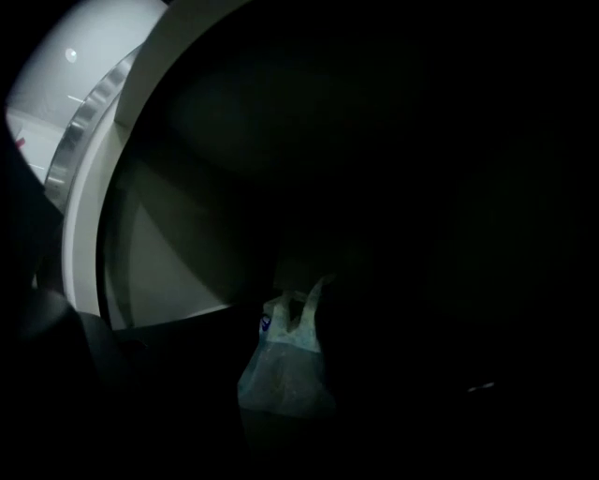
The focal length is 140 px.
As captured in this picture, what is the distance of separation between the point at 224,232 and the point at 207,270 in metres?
0.072

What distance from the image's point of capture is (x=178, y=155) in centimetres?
13.1

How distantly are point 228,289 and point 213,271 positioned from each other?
5.7 centimetres

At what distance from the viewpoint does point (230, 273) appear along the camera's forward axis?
257 mm

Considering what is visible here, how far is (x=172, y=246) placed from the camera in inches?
5.86

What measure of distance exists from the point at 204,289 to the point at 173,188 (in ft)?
0.521

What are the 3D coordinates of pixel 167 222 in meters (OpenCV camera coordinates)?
(-0.164, -0.019, 0.139)

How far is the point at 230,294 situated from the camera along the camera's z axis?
0.851ft

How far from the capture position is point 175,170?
0.135m

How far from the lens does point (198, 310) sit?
188 mm

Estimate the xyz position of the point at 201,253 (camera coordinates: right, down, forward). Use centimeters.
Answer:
(-15.0, 2.4, 19.4)

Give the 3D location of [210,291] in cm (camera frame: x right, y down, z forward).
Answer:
(-15.1, 9.1, 21.2)

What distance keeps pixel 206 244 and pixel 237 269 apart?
93mm

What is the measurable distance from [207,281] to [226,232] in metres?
0.090

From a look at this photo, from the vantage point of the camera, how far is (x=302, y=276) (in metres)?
0.394

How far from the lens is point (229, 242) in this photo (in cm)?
24.8

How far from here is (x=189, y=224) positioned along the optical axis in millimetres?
170
